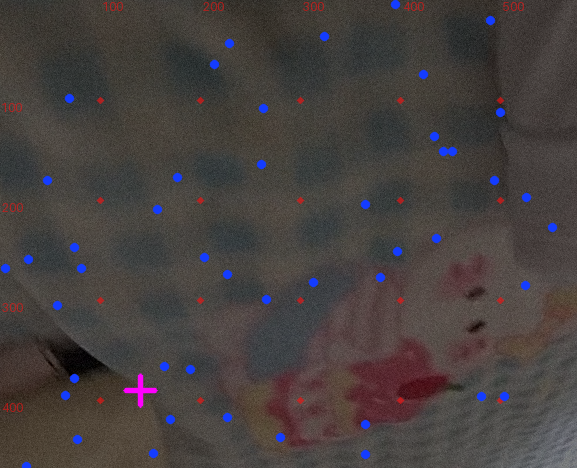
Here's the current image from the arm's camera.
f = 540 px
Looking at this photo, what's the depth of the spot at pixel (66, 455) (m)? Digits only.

0.199

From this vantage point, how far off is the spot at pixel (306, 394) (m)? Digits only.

0.275

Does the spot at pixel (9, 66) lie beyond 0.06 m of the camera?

yes

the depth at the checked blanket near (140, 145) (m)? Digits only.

0.136

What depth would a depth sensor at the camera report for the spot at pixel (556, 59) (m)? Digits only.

0.128

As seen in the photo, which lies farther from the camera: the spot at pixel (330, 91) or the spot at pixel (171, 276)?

spot at pixel (171, 276)

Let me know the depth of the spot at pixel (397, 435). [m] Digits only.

0.355

